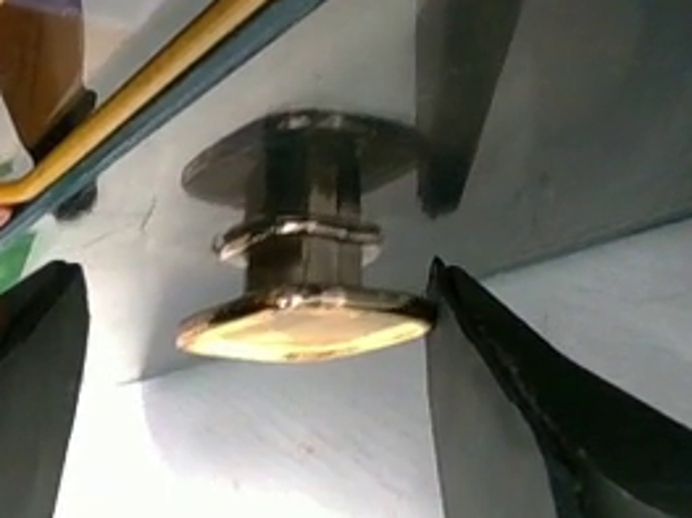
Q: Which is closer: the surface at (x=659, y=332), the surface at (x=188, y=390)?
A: surface at (x=659, y=332)
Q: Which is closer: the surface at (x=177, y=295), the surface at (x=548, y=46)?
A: surface at (x=548, y=46)
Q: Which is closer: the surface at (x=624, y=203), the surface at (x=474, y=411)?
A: surface at (x=474, y=411)
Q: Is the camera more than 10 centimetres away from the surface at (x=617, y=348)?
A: yes
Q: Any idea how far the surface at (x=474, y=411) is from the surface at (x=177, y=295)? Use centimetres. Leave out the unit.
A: 8.4
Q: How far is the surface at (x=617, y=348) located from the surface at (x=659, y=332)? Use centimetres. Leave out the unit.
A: 0.8
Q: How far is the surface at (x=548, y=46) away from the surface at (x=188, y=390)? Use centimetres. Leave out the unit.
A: 19.6
